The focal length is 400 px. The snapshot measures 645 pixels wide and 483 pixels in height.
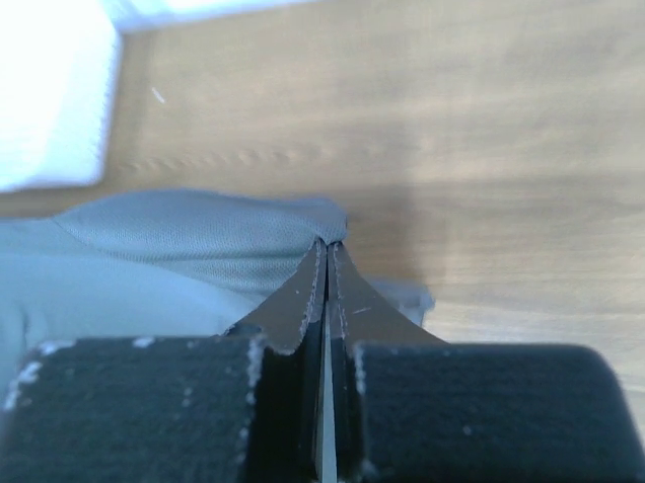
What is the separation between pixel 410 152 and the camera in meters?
0.35

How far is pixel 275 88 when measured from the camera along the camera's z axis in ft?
1.32

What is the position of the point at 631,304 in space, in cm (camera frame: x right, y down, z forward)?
(22.3, 4.6, 28.2)

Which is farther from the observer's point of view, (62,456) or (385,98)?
(385,98)

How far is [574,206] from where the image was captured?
11.94 inches

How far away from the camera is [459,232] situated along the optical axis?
32.5cm

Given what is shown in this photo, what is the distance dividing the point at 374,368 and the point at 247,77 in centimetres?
42.9

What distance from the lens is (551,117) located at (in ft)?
1.05

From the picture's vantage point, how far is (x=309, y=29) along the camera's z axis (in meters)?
0.41

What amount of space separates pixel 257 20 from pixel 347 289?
42.3 cm

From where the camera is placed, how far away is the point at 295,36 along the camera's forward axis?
40.8 centimetres

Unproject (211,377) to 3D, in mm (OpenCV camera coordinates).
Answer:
(-11, 13, 38)

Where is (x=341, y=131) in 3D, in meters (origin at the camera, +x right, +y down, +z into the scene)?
(0.017, -0.106, 0.373)

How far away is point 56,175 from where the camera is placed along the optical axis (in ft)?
1.31

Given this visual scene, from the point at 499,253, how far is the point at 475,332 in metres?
0.07

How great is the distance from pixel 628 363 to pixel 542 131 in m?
0.19

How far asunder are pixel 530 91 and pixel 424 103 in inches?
3.45

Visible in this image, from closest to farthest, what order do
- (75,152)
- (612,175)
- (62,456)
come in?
(62,456)
(612,175)
(75,152)

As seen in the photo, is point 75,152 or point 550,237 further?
point 75,152

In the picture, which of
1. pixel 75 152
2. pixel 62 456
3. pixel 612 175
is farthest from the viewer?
pixel 75 152

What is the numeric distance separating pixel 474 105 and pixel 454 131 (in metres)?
0.03

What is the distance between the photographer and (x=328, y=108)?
381 millimetres

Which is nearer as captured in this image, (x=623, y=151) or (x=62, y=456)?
(x=62, y=456)
